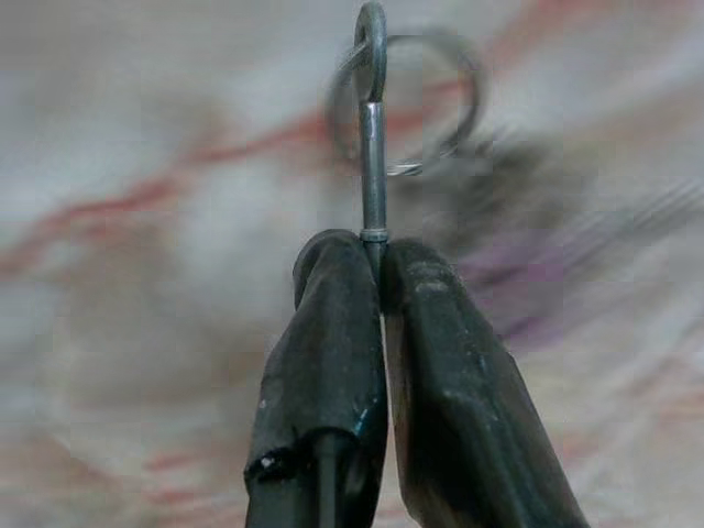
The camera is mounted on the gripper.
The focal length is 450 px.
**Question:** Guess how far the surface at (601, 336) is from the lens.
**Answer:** About 15.6 centimeters from the camera.

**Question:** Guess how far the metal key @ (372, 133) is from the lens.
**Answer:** About 10.1 centimeters from the camera.

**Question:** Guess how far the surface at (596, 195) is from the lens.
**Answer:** About 11.7 centimeters from the camera.

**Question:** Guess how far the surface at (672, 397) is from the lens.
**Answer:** About 19.8 centimeters from the camera.

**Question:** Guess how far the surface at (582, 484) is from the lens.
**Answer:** About 21.7 centimeters from the camera.

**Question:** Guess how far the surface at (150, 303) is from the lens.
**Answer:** About 13.0 centimeters from the camera.

